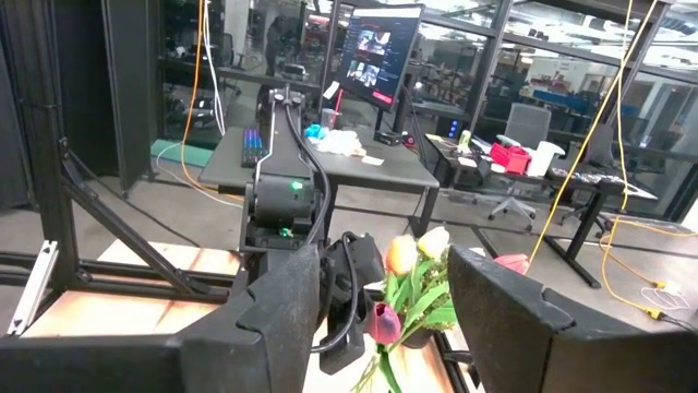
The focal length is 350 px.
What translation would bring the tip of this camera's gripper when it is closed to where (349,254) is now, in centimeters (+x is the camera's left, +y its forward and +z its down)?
(1.8, 30.5, 4.9)

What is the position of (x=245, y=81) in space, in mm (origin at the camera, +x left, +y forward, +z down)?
(1051, 3356, -1105)

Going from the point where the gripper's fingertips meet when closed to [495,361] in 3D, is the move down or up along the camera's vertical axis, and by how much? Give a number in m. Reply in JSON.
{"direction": "down", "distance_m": 0.018}

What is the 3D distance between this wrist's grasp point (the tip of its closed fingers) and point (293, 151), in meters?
0.323

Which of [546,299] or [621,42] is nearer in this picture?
[546,299]

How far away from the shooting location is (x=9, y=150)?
2.041 m

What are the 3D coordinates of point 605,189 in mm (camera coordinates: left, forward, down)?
(-1780, 2495, -56)

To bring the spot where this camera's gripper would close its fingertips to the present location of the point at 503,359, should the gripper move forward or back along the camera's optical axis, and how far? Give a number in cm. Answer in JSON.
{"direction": "back", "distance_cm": 3.5}

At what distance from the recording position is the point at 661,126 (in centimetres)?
415.9

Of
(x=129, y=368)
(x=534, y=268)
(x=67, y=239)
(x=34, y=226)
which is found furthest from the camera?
(x=534, y=268)

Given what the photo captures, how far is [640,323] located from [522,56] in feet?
8.486

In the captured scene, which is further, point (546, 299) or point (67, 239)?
point (67, 239)

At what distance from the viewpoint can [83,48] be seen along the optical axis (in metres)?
2.252

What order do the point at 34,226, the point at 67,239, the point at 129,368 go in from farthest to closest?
the point at 34,226 → the point at 67,239 → the point at 129,368

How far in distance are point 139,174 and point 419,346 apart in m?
2.954

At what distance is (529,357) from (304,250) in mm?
60

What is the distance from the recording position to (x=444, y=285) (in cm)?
50.4

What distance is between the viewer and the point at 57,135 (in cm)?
55.1

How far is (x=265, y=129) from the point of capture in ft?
1.755

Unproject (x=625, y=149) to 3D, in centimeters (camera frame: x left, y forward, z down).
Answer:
(-326.4, 423.6, -58.5)

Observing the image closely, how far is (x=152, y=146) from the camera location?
330.1 cm

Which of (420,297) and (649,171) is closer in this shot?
(420,297)

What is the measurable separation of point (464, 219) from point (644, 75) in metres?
2.729

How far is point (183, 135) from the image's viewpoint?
3450 millimetres

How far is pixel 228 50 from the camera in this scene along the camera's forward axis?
3.266m

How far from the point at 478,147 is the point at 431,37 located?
1.415 meters

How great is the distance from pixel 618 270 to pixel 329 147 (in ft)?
10.291
